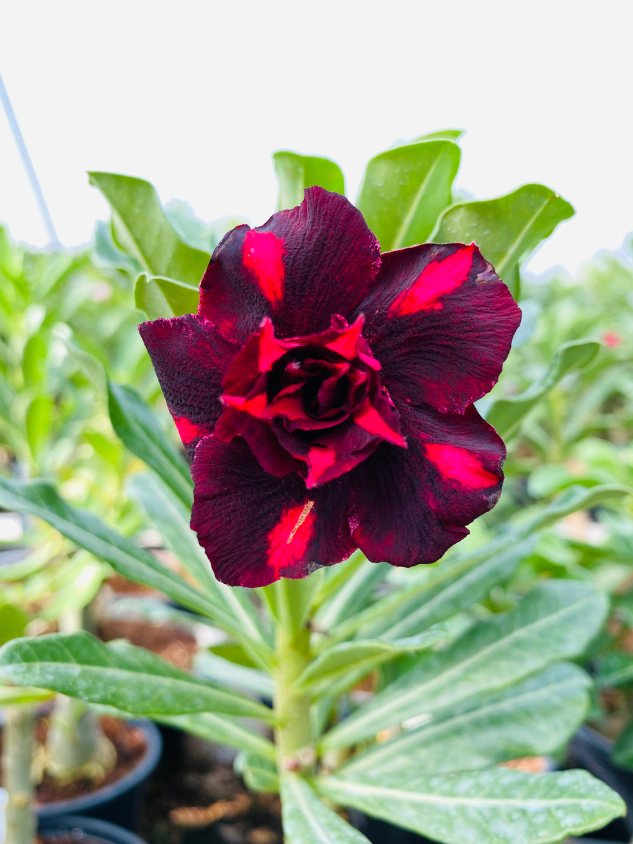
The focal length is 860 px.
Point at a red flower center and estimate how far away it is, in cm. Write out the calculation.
Position in the image: (308, 401)
Edge pixels: (224, 389), (397, 415)
Span in the image = √((397 - 224)² + (415 - 389)²) = 175 px
Physical span ≈ 2.9 cm
Distance from the camera = focal length · physical span / span in the image = 860 · 2.9 / 175 = 14.3 cm
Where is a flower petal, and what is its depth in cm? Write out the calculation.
Position in the image: (291, 268)
Edge pixels: (199, 312), (371, 233)
Span in the image = √((371 - 199)² + (312 - 233)²) = 189 px
Physical span ≈ 3.4 cm
Distance from the camera = focal length · physical span / span in the image = 860 · 3.4 / 189 = 15.5 cm
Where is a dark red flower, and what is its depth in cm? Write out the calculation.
Position in the image: (336, 393)
Edge pixels: (292, 575), (359, 214)
Span in the image = √((359 - 292)² + (575 - 214)²) = 367 px
Physical span ≈ 6.5 cm
Distance from the camera = focal length · physical span / span in the image = 860 · 6.5 / 367 = 15.2 cm
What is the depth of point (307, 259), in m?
0.156
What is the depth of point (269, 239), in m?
0.154
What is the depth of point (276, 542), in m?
0.151
